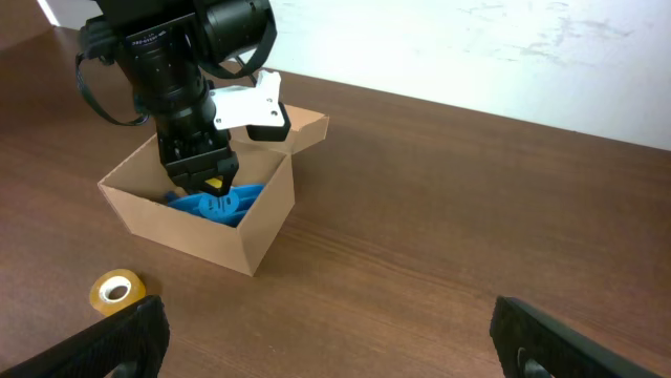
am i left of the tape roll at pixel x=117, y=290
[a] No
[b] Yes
a
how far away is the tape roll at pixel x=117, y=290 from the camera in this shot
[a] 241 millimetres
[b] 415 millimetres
b
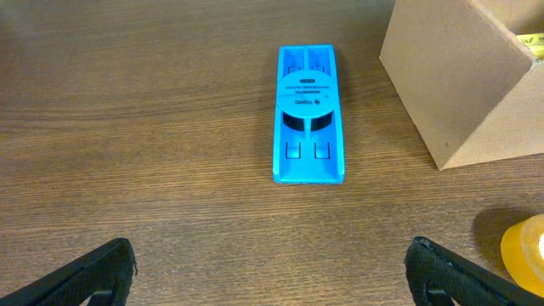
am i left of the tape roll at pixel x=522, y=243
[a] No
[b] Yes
b
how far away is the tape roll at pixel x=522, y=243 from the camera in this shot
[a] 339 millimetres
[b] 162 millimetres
b
